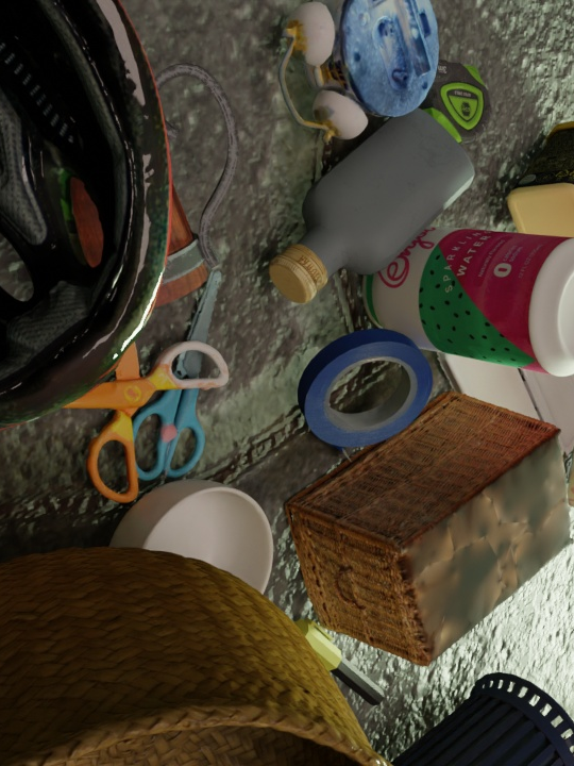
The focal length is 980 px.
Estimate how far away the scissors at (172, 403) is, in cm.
60.2
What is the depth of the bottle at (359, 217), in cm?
64.8
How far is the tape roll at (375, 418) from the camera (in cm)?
67.8
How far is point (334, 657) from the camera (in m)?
0.736
